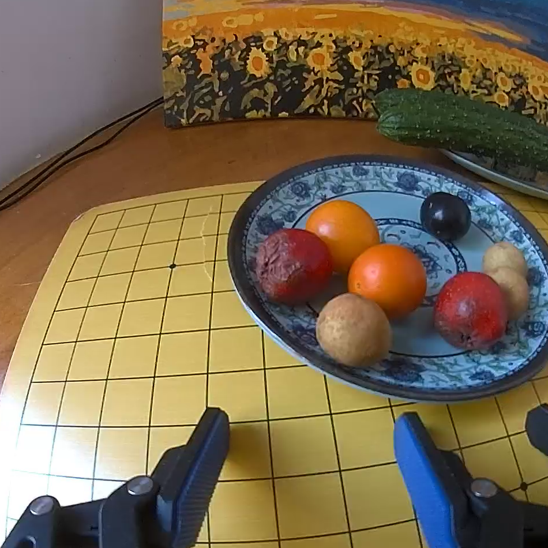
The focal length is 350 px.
the depth move for the round brown kiwi-like fruit at (x=354, y=331) to reach the small dark purple-black round fruit at (x=444, y=214), relative to the camera, is farther
Carrying the blue patterned plate at (x=421, y=368) to the sunflower painting means a horizontal move to the left in the frame.
In order to be centred horizontally, the small dark purple-black round fruit at (x=444, y=214) would have to be shifted to the left.
For the round brown kiwi-like fruit at (x=354, y=331) versus the sunflower painting in the camera frame, the vertical direction is down.
Pushing the blue patterned plate at (x=421, y=368) to the sunflower painting moves it, in depth from the camera, farther
Left/right direction to push the small dark purple-black round fruit at (x=444, y=214) to the round brown kiwi-like fruit at (x=354, y=331): left.
Looking at the image, the small dark purple-black round fruit at (x=444, y=214) is positioned relative to the sunflower painting in this vertical direction: down.
Sliding the small dark purple-black round fruit at (x=444, y=214) over to the blue patterned plate at (x=421, y=368) would move it in the image in this vertical direction: down.
